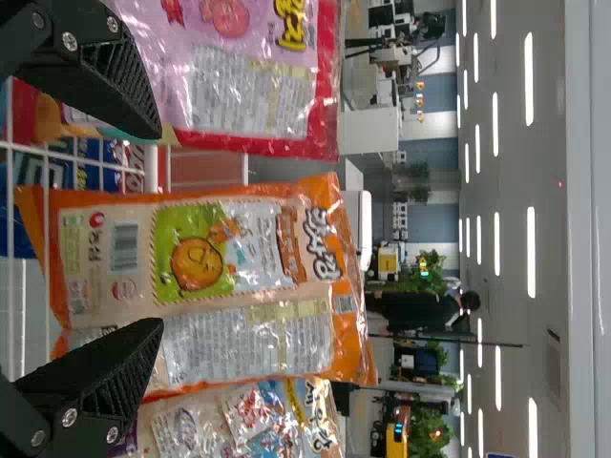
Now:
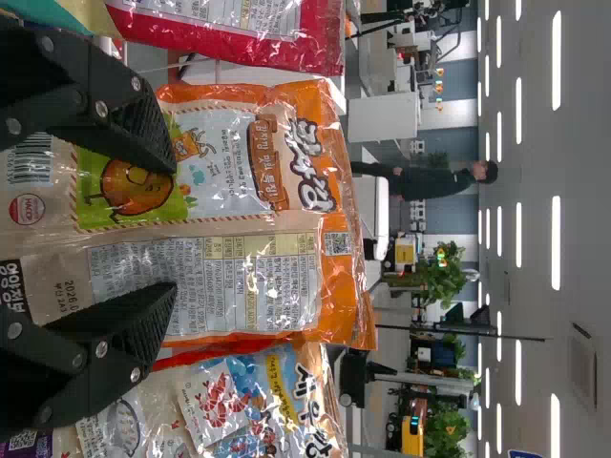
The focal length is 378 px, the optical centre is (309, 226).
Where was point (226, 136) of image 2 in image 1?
[260, 223]
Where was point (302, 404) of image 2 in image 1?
[310, 410]
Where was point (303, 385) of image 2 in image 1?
[310, 396]
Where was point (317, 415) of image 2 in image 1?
[321, 418]
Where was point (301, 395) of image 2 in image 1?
[309, 404]
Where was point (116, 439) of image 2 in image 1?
[181, 437]
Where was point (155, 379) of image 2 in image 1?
[205, 394]
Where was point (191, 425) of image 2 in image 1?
[232, 427]
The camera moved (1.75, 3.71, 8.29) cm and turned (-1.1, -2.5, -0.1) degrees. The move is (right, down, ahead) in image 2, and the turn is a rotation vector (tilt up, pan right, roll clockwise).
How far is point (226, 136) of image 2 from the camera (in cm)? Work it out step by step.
Match in image 1: (260, 223)
Lens distortion: small
With the camera's turn undone = (260, 223) rotated by (1.1, 2.5, 0.1) degrees = (277, 216)
Disparity in y = 216 − 136 = 80 px
Pixels from centre = 216 − 226 = -10 px
Depth = (focal length × move down − pixels from centre × move ahead) / disparity = (378 × 3.71 − (-10) × 8.29) / 80 = (1402.38 − (-82.9)) / 80 = 1485.28 / 80 = 18.6 cm
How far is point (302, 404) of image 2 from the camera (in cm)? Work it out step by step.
Match in image 1: (310, 410)
Lens distortion: small
With the camera's turn undone = (310, 410) rotated by (1.1, 2.5, 0.1) degrees = (326, 401)
Disparity in x = 326 − 302 = 24 px
Pixels from centre = 326 − 309 = 17 px
Depth = (focal length × move right − pixels from centre × move ahead) / disparity = (378 × 1.75 − 17 × 8.29) / 24 = (661.5 − 140.93) / 24 = 520.57 / 24 = 21.7 cm
